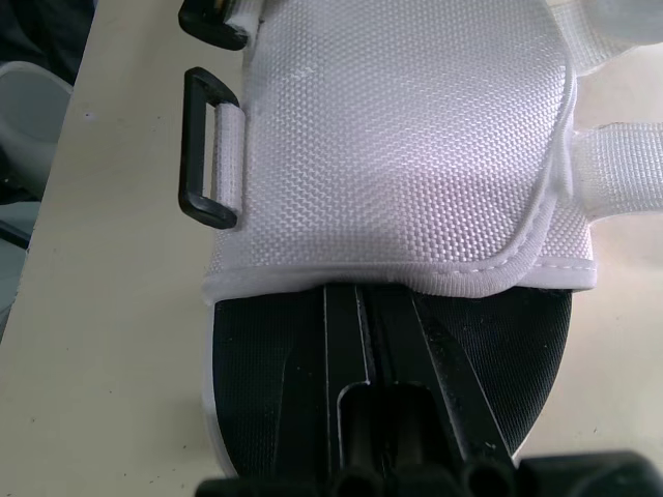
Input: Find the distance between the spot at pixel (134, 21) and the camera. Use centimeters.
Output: 21.6 cm
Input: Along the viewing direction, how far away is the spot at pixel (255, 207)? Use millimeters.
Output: 86 mm
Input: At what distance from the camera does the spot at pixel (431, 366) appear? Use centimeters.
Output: 6.0 cm
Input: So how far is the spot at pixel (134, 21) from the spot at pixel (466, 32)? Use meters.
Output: 0.197 m
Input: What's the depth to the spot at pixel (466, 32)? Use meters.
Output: 0.096 m
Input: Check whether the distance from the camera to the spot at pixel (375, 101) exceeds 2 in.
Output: yes
